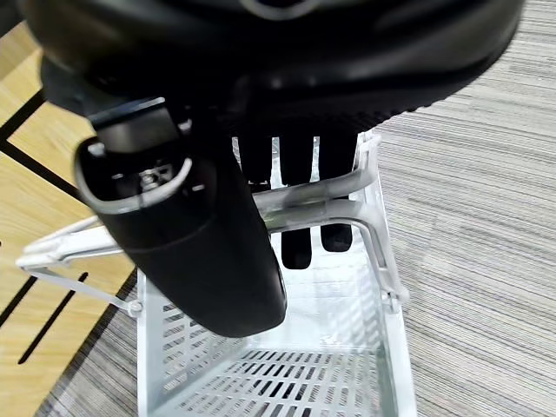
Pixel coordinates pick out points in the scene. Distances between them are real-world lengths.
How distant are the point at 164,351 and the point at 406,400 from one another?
0.779 ft

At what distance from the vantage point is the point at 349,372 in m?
0.29

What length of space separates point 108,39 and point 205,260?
4.7 cm

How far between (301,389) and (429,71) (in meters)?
0.31

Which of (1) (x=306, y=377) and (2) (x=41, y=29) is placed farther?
(1) (x=306, y=377)

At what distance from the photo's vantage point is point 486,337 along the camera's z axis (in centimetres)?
50.5

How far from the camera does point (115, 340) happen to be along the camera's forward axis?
68.1 cm

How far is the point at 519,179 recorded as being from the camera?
2.114 feet

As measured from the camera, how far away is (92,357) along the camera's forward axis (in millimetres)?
672

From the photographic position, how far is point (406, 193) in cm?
69.4

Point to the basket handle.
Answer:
(322,187)

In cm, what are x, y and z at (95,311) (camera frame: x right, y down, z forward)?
(-40.6, 21.1, 58.6)

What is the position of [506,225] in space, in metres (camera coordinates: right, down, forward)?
(0.523, 0.018, 0.597)

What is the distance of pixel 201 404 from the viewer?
27.0 cm

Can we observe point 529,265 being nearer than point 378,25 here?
No

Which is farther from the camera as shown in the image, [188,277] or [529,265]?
[529,265]

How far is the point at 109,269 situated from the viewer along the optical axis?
58.8 cm

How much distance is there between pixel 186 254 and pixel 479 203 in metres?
0.77
